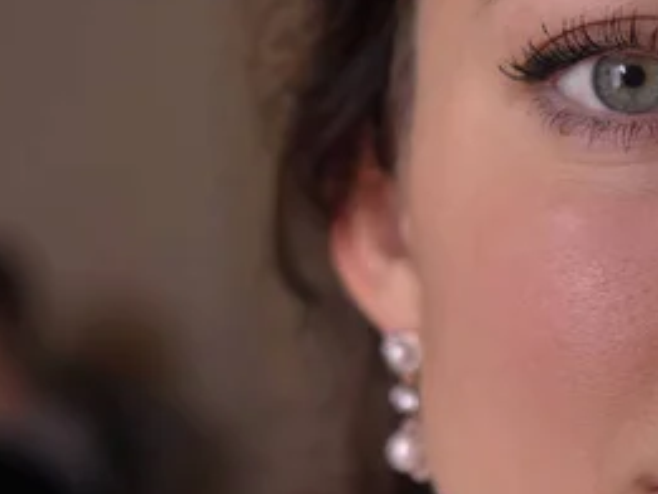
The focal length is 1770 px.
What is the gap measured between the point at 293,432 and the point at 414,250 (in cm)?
85

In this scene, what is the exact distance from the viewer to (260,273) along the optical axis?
3.77ft

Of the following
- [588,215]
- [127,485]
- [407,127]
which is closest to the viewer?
[588,215]

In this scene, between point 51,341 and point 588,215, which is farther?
point 51,341

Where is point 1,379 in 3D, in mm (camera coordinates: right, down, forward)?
(-576, 233, 3085)

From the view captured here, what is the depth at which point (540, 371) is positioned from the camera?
24.3 inches

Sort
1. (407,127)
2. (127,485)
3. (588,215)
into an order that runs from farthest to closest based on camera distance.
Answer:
(127,485) → (407,127) → (588,215)

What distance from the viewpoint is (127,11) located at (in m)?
3.57

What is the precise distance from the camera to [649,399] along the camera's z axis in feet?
1.93

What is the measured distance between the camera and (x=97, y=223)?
3.60 metres

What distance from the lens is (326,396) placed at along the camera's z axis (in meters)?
1.02

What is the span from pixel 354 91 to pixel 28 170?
2.83 meters

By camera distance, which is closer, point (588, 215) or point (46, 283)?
point (588, 215)

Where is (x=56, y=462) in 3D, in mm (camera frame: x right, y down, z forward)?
(-461, 366, 2980)

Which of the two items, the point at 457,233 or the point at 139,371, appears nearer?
the point at 457,233

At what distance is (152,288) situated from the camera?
3.60 metres

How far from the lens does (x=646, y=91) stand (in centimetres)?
63

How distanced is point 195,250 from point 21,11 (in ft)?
1.96

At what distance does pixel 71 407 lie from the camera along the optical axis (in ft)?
10.9

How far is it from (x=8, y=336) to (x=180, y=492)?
537 mm

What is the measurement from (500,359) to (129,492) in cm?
276

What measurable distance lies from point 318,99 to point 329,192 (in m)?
0.05

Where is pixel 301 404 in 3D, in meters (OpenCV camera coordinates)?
(-0.02, 0.12, 1.40)
